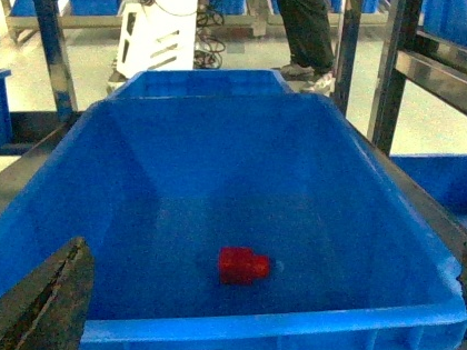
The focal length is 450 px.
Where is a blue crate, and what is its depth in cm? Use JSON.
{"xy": [229, 82], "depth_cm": 105.4}
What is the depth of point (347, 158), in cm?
49.0
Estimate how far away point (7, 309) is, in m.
0.08
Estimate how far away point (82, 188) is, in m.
0.51
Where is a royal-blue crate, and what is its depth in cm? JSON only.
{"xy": [355, 321], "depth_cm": 24.1}
